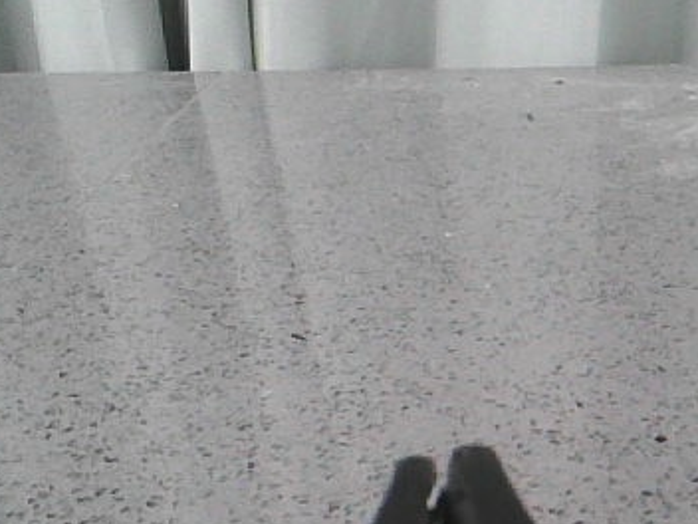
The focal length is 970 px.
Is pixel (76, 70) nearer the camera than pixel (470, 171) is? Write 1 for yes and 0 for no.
0
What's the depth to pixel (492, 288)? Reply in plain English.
Pixel (492, 288) sits about 355 mm away.
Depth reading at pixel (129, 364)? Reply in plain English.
It's roughly 325 mm from the lens.
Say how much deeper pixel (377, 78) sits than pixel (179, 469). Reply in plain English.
It's 366 mm deeper.
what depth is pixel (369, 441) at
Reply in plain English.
Pixel (369, 441) sits about 276 mm away.
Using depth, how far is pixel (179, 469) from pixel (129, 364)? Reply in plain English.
63 mm or so.
